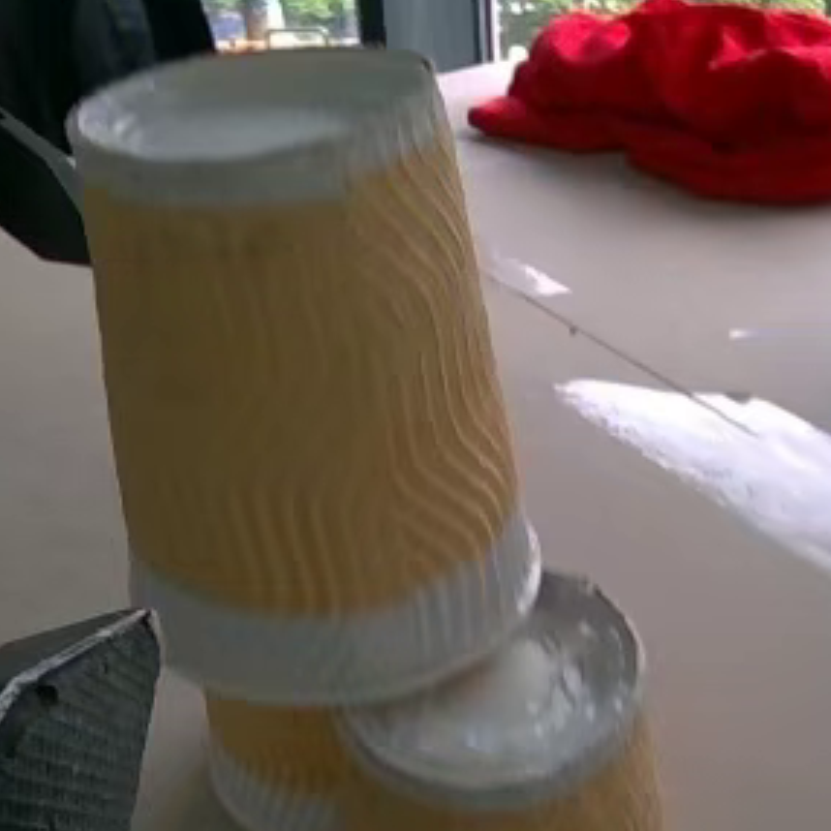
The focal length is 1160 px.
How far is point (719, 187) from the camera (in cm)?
53.6
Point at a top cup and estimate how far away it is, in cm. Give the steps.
Pixel: (335, 550)
Endpoints: (107, 408), (489, 348)
Size in pixels = √((489 − 107)² + (408 − 348)²) = 387 px
Physical size ≈ 5.6 cm
Distance from the camera = focal length × physical size / size in pixels = 1160 × 5.6 / 387 = 16.8 cm
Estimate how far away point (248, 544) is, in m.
0.16
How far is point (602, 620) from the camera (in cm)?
19.0
